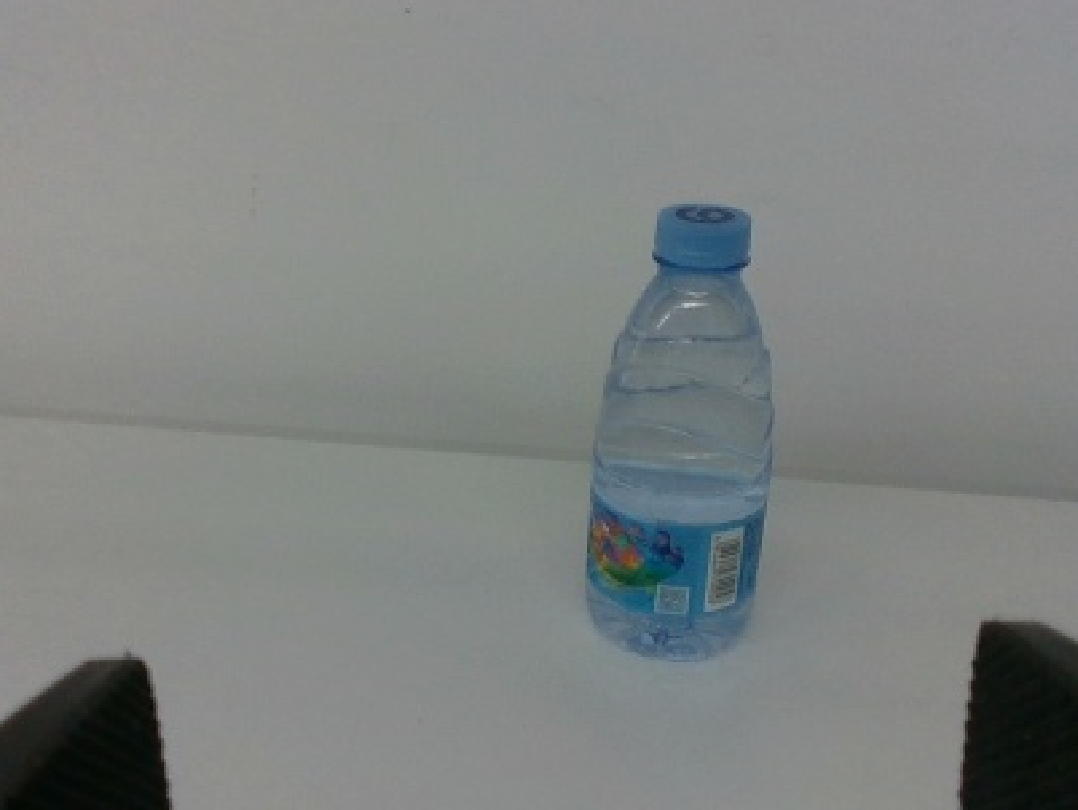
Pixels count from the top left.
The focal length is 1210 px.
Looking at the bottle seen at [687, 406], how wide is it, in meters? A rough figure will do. about 0.06 m
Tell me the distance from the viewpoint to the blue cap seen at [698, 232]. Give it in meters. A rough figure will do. about 0.43 m
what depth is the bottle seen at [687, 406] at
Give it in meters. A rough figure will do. about 0.44 m
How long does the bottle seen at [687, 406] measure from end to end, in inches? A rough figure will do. about 7 in
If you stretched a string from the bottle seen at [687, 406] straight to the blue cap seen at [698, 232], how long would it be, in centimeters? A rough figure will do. about 6 cm
